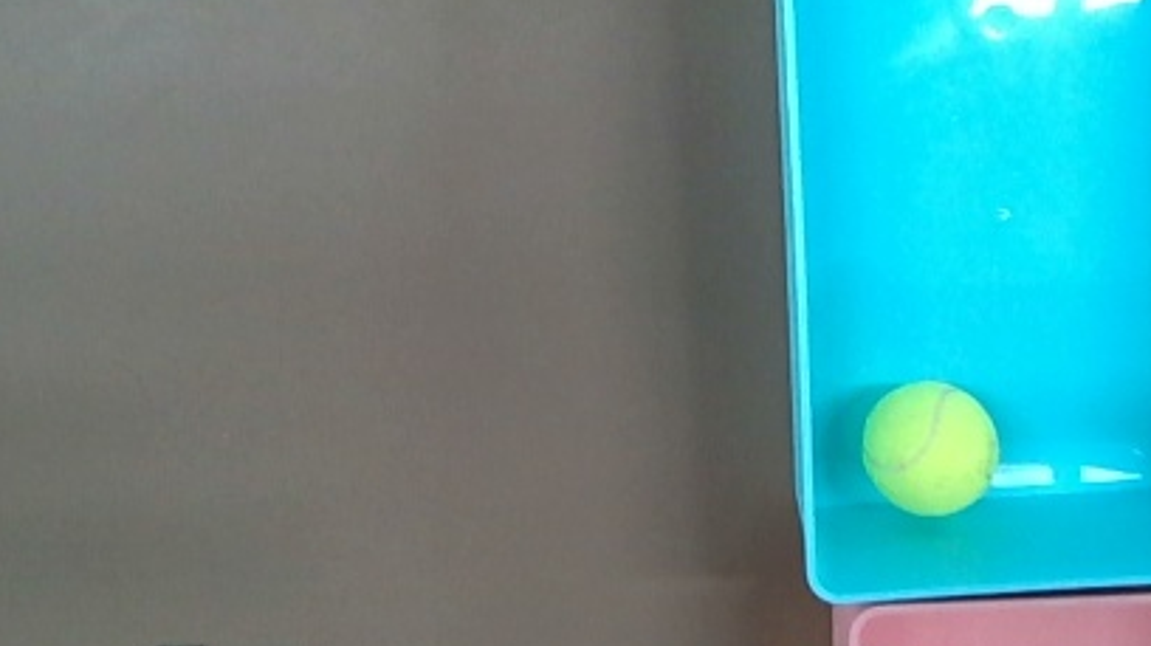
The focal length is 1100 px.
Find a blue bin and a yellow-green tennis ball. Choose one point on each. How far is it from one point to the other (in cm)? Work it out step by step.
Blue bin: at (1073, 60), depth ≈ 55.4 cm
Yellow-green tennis ball: at (929, 433), depth ≈ 52.5 cm
Difference across the image ≈ 20.3 cm
Depth difference = 55.4 - 52.5 = 2.9 cm
Straight-line distance = √(difference across the image² + depth difference²) = √(20.3² + 2.9²) = 20.5 cm
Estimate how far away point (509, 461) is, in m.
0.58
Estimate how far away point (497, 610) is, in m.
0.59
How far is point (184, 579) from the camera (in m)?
0.60
